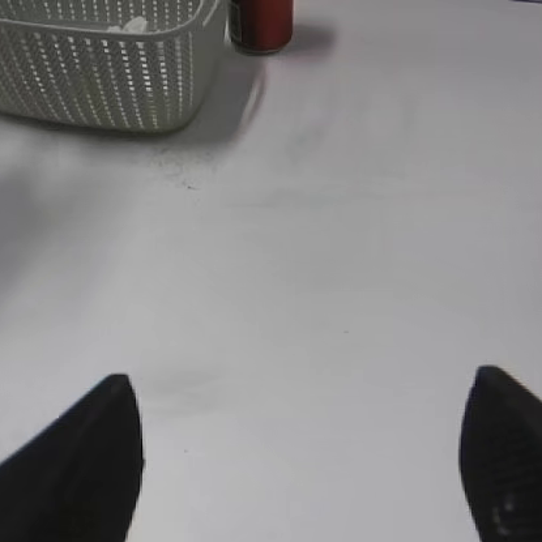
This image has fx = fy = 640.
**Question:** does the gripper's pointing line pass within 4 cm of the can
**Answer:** nope

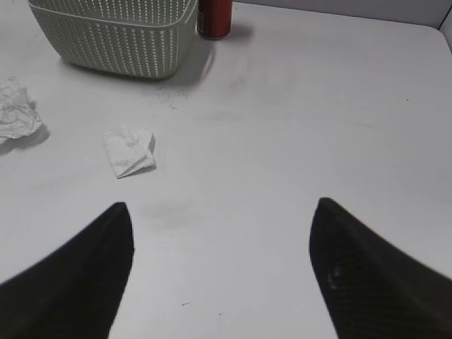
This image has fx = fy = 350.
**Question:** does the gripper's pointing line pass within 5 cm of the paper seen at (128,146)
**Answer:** nope

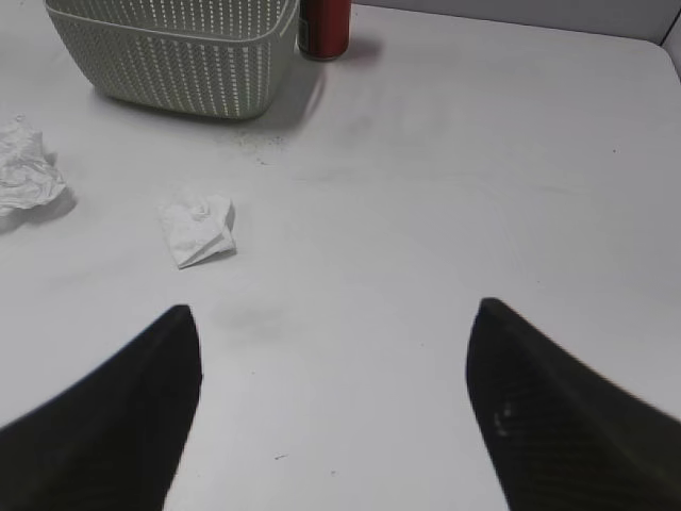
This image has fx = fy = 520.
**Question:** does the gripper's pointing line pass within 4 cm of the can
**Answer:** nope

